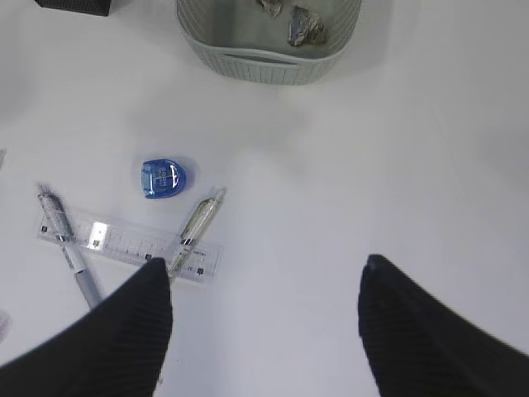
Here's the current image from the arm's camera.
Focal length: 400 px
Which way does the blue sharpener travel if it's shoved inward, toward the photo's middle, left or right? right
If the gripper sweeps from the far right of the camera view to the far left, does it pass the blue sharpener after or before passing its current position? after
